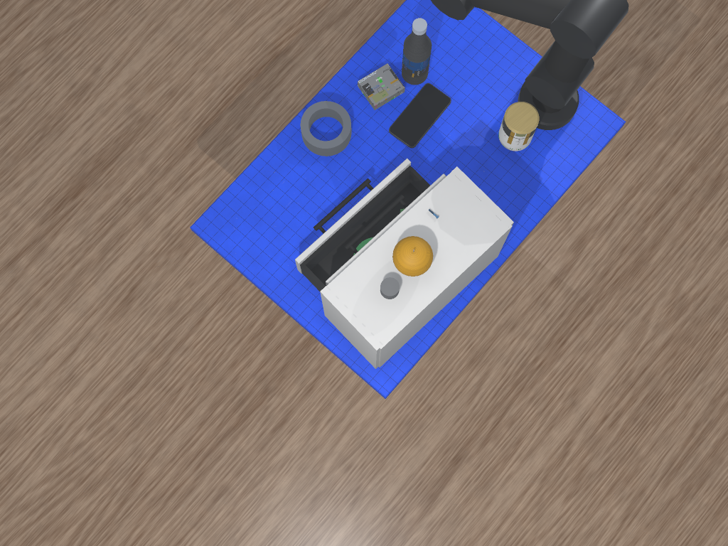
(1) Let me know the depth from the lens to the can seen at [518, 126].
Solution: 2.22 m
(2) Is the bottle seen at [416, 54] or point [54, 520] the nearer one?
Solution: the bottle seen at [416, 54]
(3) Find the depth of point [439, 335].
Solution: 2.23 m
